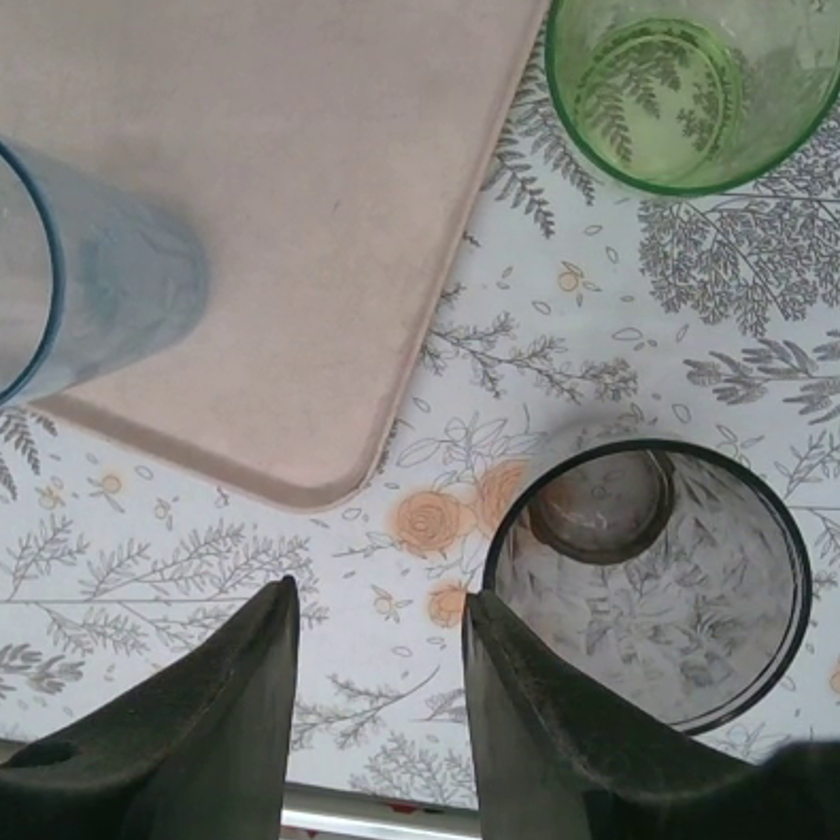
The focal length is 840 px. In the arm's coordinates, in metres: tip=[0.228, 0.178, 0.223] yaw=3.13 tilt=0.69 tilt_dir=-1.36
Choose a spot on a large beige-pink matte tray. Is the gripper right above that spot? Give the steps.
Large beige-pink matte tray: at (315, 124)
Going straight down, the gripper lands at: (477, 446)
Gap right in the image ≈ -0.066 m
Gap up in the image ≈ 0.129 m
Image right, in the arm's axes = (cos(yaw), sin(yaw)) = (cos(3.13), sin(3.13)) = (-1.000, 0.012)
Image up, in the arm's axes = (-sin(yaw), cos(yaw)) = (-0.012, -1.000)
Move = gap right × image right + gap up × image up = -0.066 × (-1.000, 0.012) + 0.129 × (-0.012, -1.000) = (0.064, -0.130) m
New position = tip + move = (0.228, 0.178) + (0.064, -0.130) = (0.292, 0.048) m
Distance to move = √(0.064² + (-0.130)²) = 0.145 m
Lined up (within 0.02 m)? 0.145 ≥ 0.02, so no
